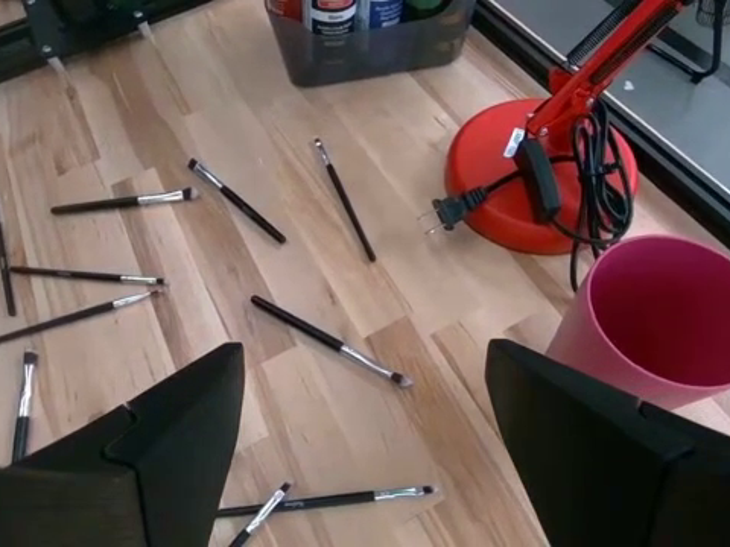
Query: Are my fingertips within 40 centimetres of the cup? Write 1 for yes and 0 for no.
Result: 1
